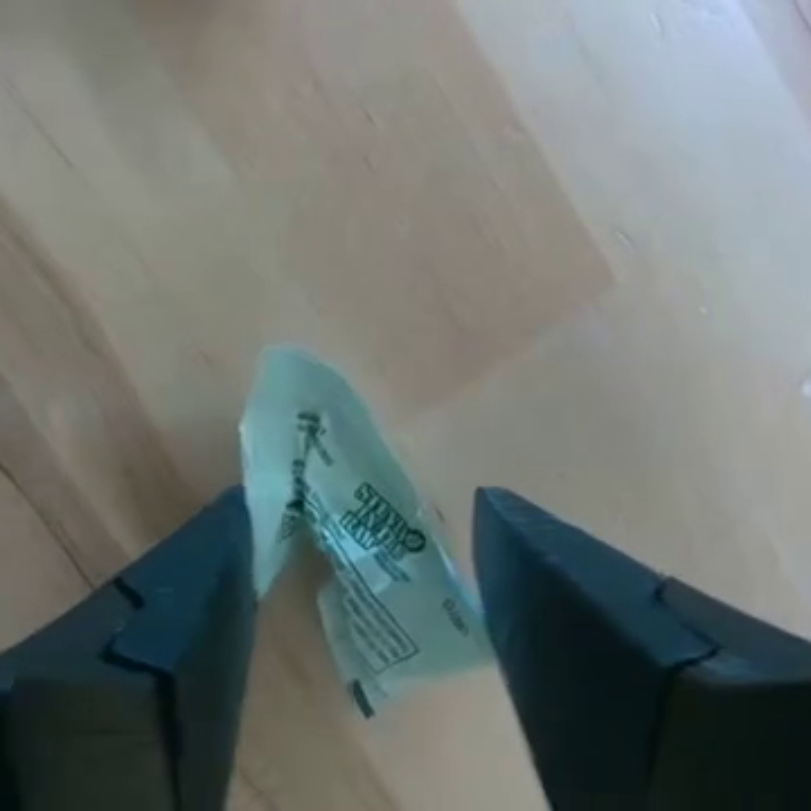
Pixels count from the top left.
the flatter printed wrapper seen at <325, 480> lateral position vs fingertips: Left: 0.9cm.
Up/down to aim the gripper at the flatter printed wrapper seen at <325, 480> (camera frame): Up.
the flatter printed wrapper seen at <325, 480> z-depth: 10.1cm.
